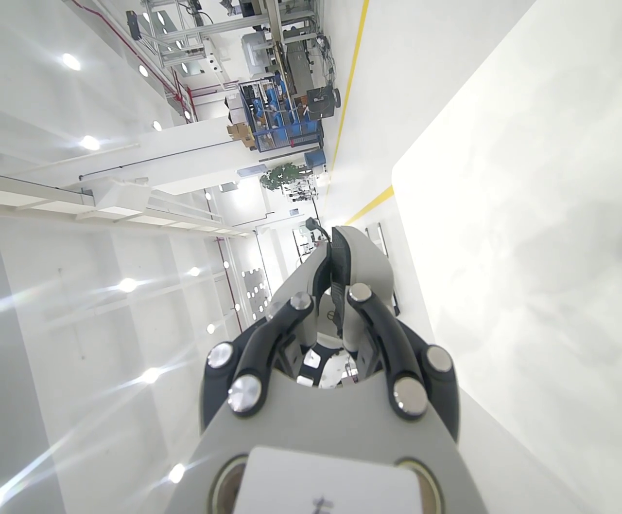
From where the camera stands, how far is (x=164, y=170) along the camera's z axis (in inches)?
172.43

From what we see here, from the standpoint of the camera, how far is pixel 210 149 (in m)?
4.51

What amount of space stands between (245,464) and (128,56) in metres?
7.95

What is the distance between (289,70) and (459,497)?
14.368 ft

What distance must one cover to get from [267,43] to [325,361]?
4278 mm

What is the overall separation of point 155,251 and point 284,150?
3.92 meters

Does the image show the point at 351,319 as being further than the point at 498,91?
No

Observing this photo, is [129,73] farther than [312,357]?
Yes

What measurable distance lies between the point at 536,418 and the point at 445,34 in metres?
1.55

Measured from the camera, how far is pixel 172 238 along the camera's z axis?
5825mm

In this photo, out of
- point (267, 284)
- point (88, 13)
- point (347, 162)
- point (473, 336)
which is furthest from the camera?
point (267, 284)

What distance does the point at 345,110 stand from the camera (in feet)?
9.73

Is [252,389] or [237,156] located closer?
[252,389]

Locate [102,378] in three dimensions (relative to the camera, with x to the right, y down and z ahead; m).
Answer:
(-3.653, 2.212, 3.474)

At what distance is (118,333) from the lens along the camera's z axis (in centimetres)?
390.7

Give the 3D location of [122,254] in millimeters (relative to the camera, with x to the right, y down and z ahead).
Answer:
(-4208, 289, 4398)

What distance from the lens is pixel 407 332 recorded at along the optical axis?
80mm

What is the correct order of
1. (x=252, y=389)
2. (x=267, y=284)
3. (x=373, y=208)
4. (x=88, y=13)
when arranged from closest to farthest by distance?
(x=252, y=389), (x=373, y=208), (x=88, y=13), (x=267, y=284)

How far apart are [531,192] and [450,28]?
1.32 metres

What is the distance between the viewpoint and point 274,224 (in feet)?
24.96

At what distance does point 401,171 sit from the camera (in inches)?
21.60

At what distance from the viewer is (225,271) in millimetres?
7591

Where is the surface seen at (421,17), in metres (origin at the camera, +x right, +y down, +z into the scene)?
(0.521, -1.263, 1.228)
